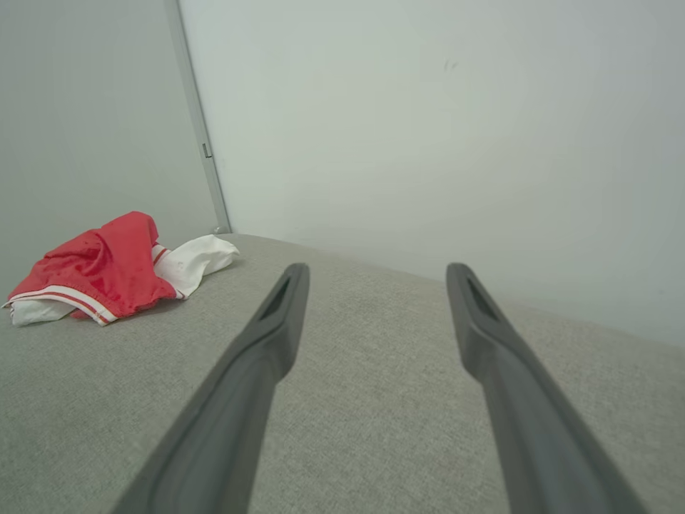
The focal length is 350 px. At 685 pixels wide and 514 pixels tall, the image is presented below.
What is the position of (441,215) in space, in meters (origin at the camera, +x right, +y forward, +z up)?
(0.170, 0.588, 0.071)

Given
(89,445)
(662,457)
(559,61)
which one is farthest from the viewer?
(559,61)

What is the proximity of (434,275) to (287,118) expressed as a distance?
1.452 ft

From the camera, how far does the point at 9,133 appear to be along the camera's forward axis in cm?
63.8

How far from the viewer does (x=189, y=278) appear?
1.421 feet

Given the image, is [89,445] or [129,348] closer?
[89,445]

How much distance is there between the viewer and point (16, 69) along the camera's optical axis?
0.62m

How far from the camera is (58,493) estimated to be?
0.697ft

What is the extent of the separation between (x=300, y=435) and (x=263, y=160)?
0.72 m

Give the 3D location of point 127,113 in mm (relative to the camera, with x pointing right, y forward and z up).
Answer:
(-467, 783, 312)

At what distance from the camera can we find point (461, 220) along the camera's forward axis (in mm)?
565

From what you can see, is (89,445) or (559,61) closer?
(89,445)

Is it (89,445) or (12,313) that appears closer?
(89,445)

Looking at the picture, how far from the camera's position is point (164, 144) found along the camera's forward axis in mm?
858

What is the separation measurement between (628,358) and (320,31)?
25.79 inches

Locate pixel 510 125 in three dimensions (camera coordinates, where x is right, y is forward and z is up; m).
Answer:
(0.235, 0.465, 0.185)

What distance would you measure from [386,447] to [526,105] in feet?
1.49

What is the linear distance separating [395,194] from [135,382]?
1.584ft

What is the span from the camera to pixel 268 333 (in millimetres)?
83

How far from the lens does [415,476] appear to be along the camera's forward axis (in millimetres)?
193

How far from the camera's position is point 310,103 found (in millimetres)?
686

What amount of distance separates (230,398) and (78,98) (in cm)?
87.9

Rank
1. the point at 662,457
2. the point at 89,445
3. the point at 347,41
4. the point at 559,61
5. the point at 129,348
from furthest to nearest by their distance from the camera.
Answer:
the point at 347,41, the point at 559,61, the point at 129,348, the point at 89,445, the point at 662,457
